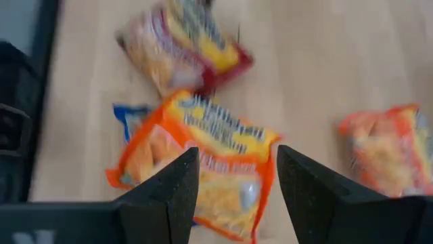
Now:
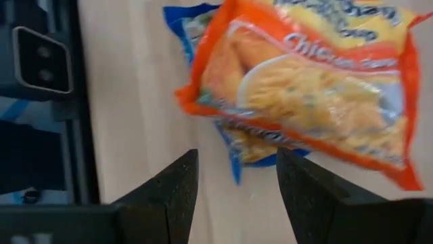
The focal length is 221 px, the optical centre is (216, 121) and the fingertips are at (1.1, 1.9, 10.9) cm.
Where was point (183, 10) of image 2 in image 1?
[127, 109]
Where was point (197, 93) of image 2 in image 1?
[122, 173]
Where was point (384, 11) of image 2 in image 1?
[255, 131]
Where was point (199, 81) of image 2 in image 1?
[124, 166]
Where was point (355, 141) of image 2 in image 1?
[222, 220]
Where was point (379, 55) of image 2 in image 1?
[246, 162]
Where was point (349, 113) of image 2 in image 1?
[219, 200]
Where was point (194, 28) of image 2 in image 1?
[133, 121]
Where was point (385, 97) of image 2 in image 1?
[244, 192]
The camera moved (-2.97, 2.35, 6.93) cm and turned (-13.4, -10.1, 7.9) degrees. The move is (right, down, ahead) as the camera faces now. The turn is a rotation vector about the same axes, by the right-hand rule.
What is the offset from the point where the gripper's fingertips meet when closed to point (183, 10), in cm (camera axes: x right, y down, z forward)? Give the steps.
Same point in image 1: (127, 109)
Lens distortion: small
With the camera's turn undone = (127, 109) rotated by (13.4, 10.1, -7.9) degrees = (163, 67)
Shift in y = 67 - 10 = 57 px
Pixels from centre = 67 - 121 = -54 px
Depth = (focal length * move down - pixels from centre * move ahead) / shift = (221 * 2.35 - (-54) * 6.93) / 57 = (519.35 - (-374.22)) / 57 = 893.57 / 57 = 15.7 cm
Right of the camera = (x - centre x) * depth / focal length = (183 - 216) * 15.7 / 221 = -2.3 cm
Down from the camera = (y - centre y) * depth / focal length = (10 - 121) * 15.7 / 221 = -7.9 cm
From the fingertips = (right, down, depth) - fingertips = (-2.3, -7.9, 15.7) - (1.1, 1.9, 10.9) = (-3.4, -9.8, 4.8) cm
Between the fingers? no
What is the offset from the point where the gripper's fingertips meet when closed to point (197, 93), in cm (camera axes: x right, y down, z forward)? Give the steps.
Same point in image 1: (122, 173)
Lens distortion: small
With the camera's turn undone = (122, 173) rotated by (13.4, 10.1, -7.9) degrees = (171, 128)
Shift in y = 128 - 93 = 35 px
Pixels from centre = 128 - 121 = 7 px
Depth = (focal length * move down - pixels from centre * move ahead) / shift = (221 * 2.35 - 7 * 6.93) / 35 = (519.35 - 48.51) / 35 = 470.84 / 35 = 13.5 cm
Right of the camera = (x - centre x) * depth / focal length = (197 - 216) * 13.5 / 221 = -1.2 cm
Down from the camera = (y - centre y) * depth / focal length = (93 - 121) * 13.5 / 221 = -1.7 cm
From the fingertips = (right, down, depth) - fingertips = (-1.2, -1.7, 13.5) - (1.1, 1.9, 10.9) = (-2.3, -3.6, 2.6) cm
Between the fingers? no
